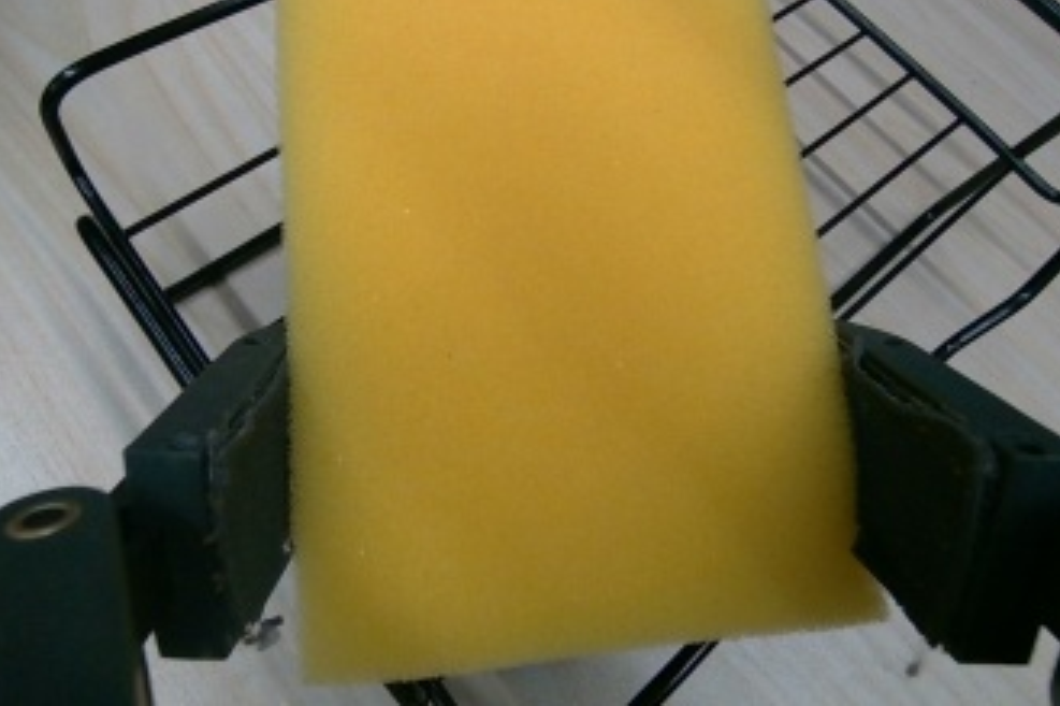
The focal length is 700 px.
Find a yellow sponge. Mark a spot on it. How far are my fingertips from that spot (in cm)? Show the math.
Where the fingertips would meet: pixel (553, 359), depth ≈ 11.2 cm
Yellow sponge: pixel (571, 449), depth ≈ 8.4 cm
Forward = object depth - fingertip depth = 8.4 - 11.2 = -2.8 cm
Right of the fingertips ≈ 0.0 cm
Down from the fingertips ≈ 0.9 cm
Distance = √(forward² + right² + down²) = √((-2.8)² + 0.0² + 0.9²) = 2.9 cm
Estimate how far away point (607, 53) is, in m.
0.09
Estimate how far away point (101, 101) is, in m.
0.19
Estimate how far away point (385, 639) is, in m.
0.08
